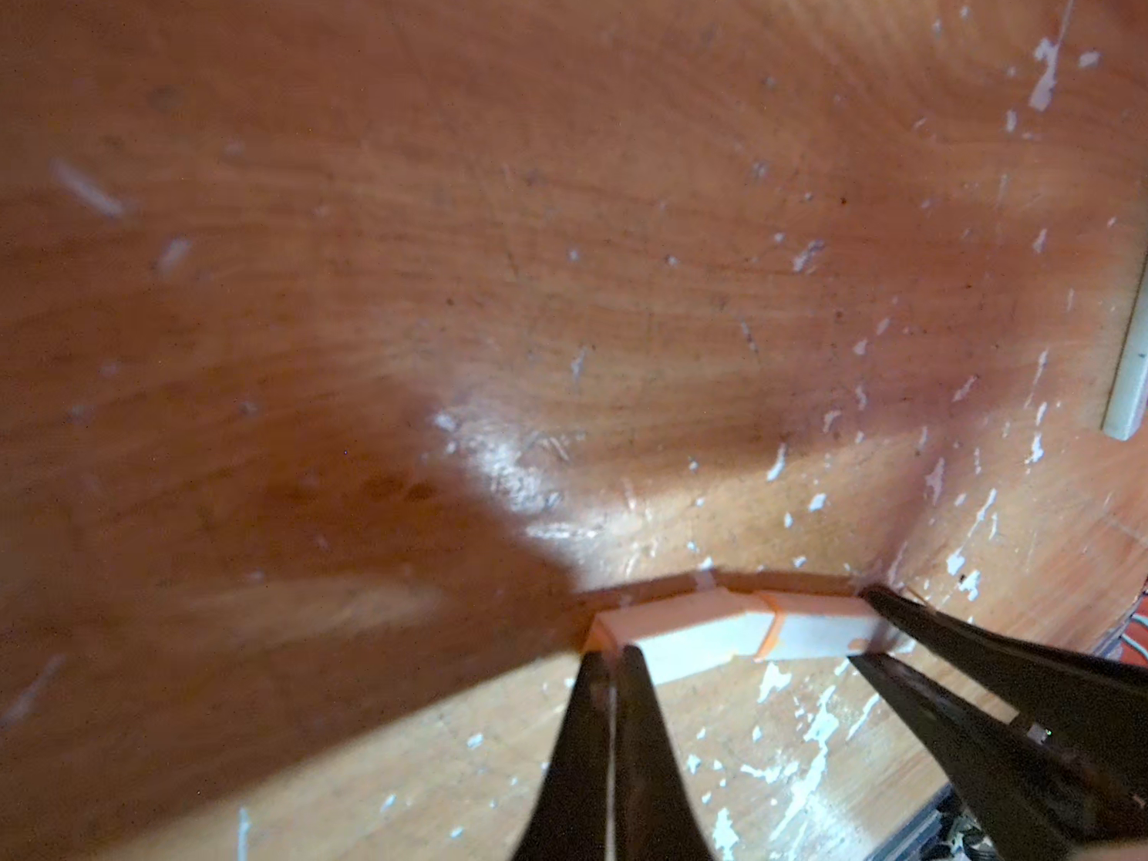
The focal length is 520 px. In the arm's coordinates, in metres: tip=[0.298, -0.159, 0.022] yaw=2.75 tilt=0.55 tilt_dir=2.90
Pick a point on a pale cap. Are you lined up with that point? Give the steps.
Pale cap: pixel (676, 630)
Spot straight below the gripper: (569, 638)
Error right in the picture ~ 0.020 m
Error up in the picture ~ -0.002 m
Picture right, in the arm's axes = (cos(yaw), sin(yaw)) = (cos(2.75), sin(2.75)) = (-0.924, 0.382)
Picture up, in the arm's axes = (-sin(yaw), cos(yaw)) = (-0.382, -0.924)
Move = error right * picture right + error up * picture up = 0.020 * (-0.924, 0.382) + (-0.002) * (-0.382, -0.924) = (-0.018, 0.009) m
Goal = tip + move = (0.298, -0.159) + (-0.018, 0.009) = (0.280, -0.150) m
Length of the move = sqrt((-0.018)**2 + 0.009**2) = 0.02012 m
Lined up (within 0.02 m)? 0.02012 >= 0.02, so no
